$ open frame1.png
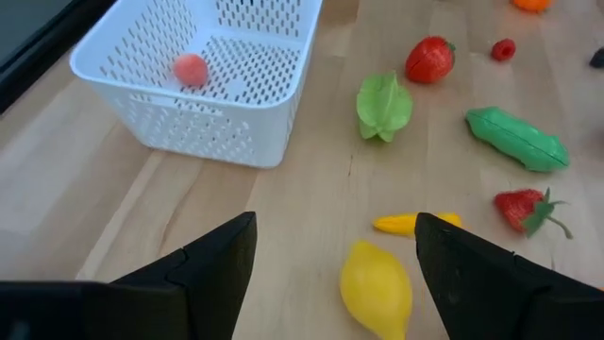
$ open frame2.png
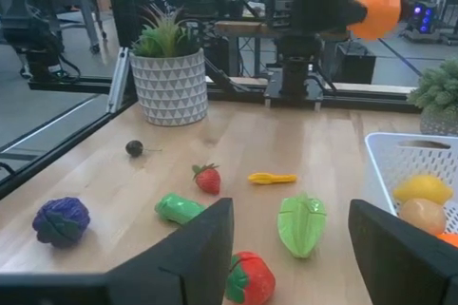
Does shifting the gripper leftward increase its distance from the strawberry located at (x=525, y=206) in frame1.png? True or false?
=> true
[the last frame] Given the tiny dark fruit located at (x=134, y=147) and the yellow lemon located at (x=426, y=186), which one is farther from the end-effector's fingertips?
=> the tiny dark fruit
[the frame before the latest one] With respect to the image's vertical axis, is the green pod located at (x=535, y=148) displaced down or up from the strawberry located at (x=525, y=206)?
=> up
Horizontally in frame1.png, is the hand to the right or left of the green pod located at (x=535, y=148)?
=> left
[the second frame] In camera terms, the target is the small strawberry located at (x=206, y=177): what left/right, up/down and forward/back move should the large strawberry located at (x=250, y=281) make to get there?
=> 2.4 inches to the left / 3.2 inches up / 5.8 inches forward
